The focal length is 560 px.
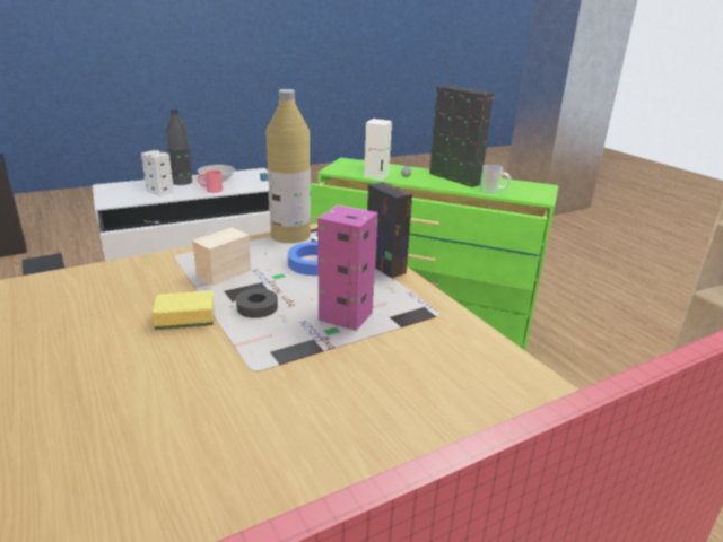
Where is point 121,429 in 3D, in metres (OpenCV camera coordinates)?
(-0.299, 0.197, 0.689)

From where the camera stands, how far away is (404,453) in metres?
0.671

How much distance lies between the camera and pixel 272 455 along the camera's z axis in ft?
2.165

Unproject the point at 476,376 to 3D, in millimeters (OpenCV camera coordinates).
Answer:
(165, 152, 811)

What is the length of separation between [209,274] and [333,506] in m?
0.759

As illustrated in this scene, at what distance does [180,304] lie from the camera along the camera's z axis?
35.25 inches

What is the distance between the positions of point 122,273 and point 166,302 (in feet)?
0.709

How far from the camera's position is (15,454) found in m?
0.646

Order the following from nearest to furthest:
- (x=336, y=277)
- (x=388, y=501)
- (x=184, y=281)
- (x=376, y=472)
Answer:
1. (x=388, y=501)
2. (x=376, y=472)
3. (x=336, y=277)
4. (x=184, y=281)

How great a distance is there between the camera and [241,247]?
104.5cm

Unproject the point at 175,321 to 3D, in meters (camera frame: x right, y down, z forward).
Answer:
(-0.296, 0.080, 0.885)

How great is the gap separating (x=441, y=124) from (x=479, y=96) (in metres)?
0.197

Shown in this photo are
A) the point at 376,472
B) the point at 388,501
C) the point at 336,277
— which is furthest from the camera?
the point at 336,277

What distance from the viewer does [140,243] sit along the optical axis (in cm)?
200.0

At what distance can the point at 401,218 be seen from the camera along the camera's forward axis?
3.365 feet

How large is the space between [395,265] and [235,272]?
305 mm

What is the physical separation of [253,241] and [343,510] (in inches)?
37.21

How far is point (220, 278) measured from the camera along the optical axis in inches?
40.56

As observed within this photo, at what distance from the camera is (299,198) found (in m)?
1.166

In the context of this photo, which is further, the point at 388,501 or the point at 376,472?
the point at 376,472

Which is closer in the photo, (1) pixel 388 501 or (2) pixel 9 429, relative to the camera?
(1) pixel 388 501

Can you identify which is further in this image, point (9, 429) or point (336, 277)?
point (336, 277)

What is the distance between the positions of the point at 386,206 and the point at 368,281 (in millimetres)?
187
